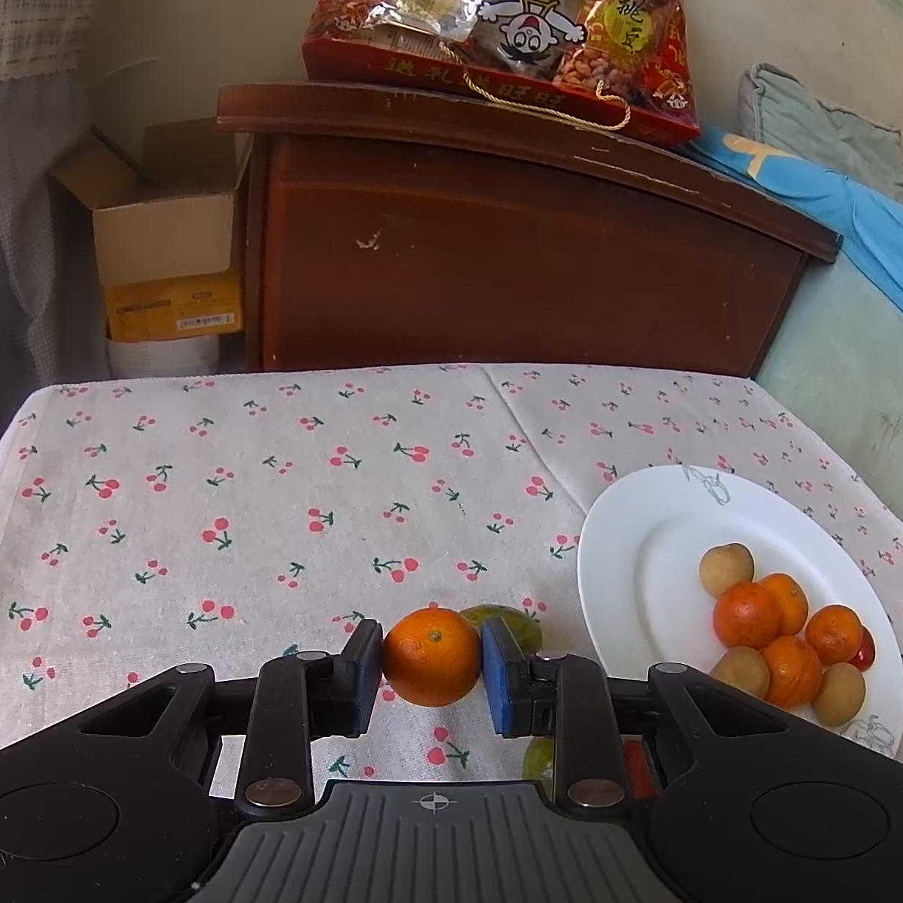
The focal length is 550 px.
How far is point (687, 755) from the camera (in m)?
0.067
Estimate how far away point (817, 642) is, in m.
0.211
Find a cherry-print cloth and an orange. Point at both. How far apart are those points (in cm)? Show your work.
Cherry-print cloth: at (228, 523), depth ≈ 22.8 cm
Orange: at (433, 650), depth ≈ 13.6 cm
Offset across the image ≈ 9.4 cm
Depth offset = 22.8 - 13.6 = 9.2 cm
Distance = sqrt(offset across the image^2 + depth offset^2) = sqrt(9.4^2 + 9.2^2) = 13.2 cm
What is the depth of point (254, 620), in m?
0.197
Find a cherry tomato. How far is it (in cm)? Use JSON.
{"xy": [867, 646], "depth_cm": 21.0}
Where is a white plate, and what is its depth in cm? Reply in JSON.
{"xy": [654, 523], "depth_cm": 26.5}
